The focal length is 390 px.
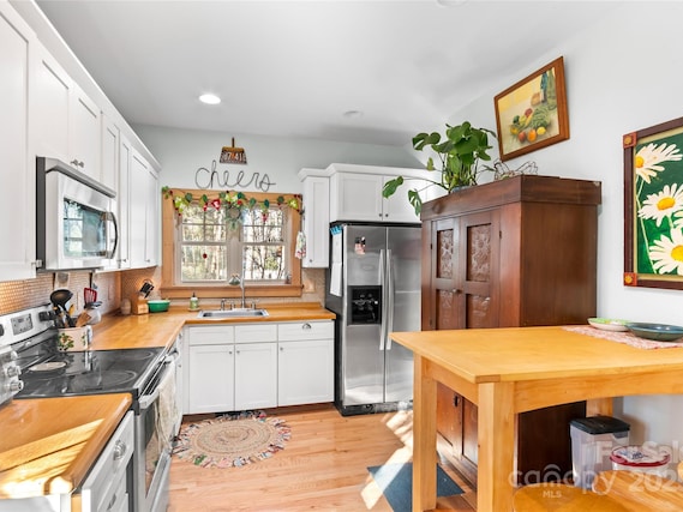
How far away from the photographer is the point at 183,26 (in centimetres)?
210

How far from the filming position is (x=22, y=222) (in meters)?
1.29

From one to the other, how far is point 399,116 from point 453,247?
146 centimetres

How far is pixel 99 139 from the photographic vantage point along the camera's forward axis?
2.17 meters

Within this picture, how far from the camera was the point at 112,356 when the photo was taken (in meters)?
1.96

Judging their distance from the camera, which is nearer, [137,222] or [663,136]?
[663,136]

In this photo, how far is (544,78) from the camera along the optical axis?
7.83 ft

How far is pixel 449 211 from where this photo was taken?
261 centimetres

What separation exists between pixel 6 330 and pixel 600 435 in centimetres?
278

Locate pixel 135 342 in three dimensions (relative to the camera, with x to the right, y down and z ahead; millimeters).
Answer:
(-1231, 516, 2313)

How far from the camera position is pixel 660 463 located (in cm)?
161

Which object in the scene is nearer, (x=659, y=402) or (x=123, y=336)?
(x=659, y=402)

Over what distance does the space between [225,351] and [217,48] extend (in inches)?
91.0

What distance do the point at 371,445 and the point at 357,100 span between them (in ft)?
8.79

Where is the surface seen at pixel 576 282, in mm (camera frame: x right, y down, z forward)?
(1240, 140, 2080)

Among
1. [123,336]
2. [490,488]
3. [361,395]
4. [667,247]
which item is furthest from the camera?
[361,395]

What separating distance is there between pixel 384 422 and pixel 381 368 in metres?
0.46

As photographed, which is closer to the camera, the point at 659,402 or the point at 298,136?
the point at 659,402

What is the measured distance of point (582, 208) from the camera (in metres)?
2.09

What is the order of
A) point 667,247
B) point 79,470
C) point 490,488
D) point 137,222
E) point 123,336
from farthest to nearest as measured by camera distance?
point 137,222, point 123,336, point 667,247, point 490,488, point 79,470

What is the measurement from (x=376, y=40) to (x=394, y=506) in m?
2.68

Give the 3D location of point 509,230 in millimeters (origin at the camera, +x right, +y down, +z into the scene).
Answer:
(874, -131, 2048)

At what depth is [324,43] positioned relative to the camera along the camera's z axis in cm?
227
